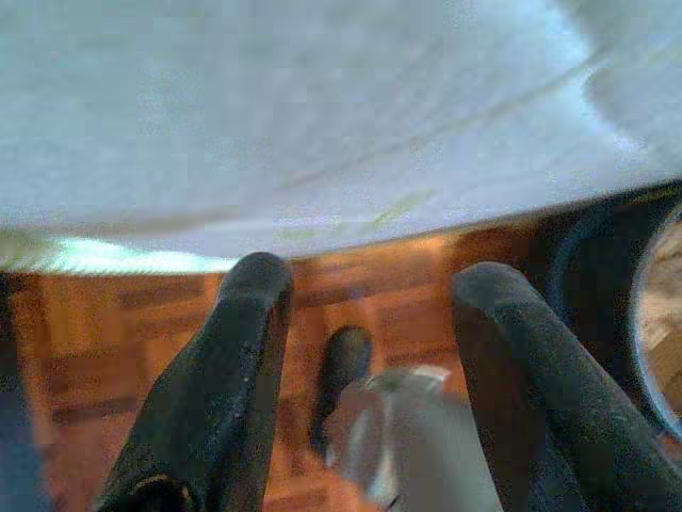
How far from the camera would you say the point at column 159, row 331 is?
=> Close to 617 mm.
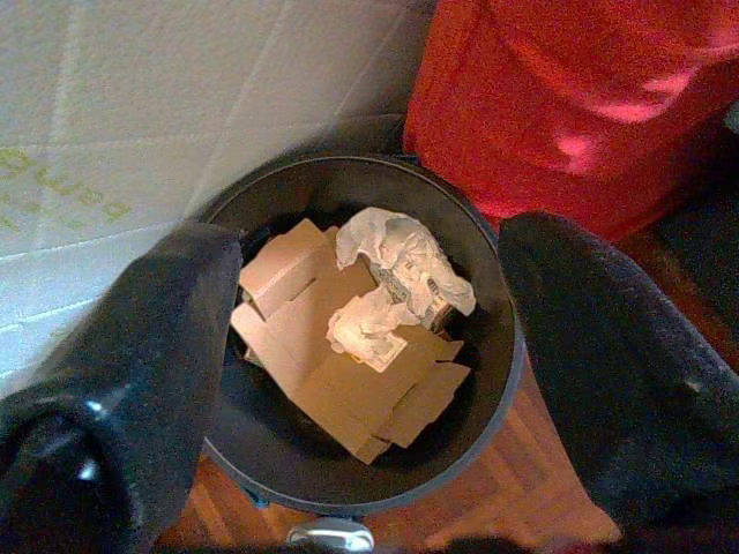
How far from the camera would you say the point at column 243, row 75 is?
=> Close to 272 mm.
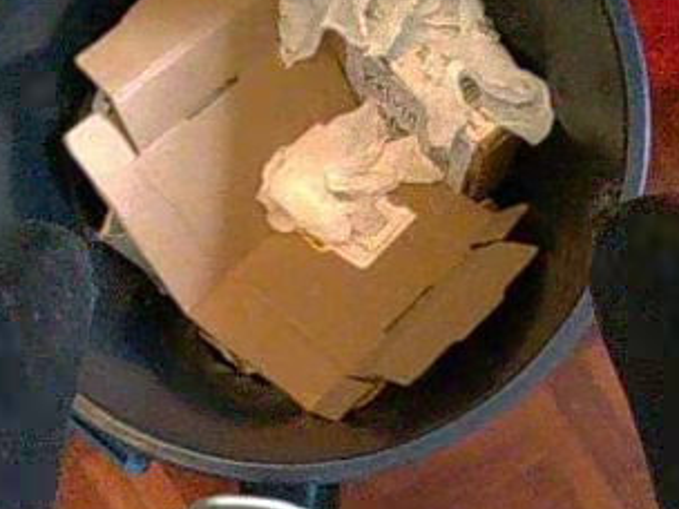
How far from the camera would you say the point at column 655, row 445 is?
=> Close to 88 mm.
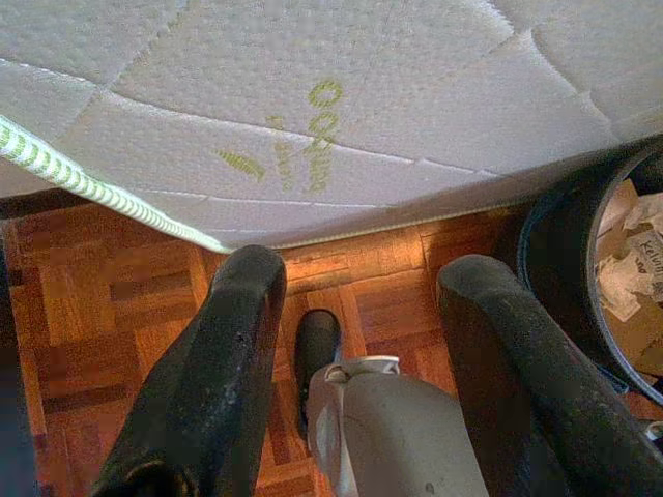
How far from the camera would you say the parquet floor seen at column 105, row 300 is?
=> Close to 637 mm.
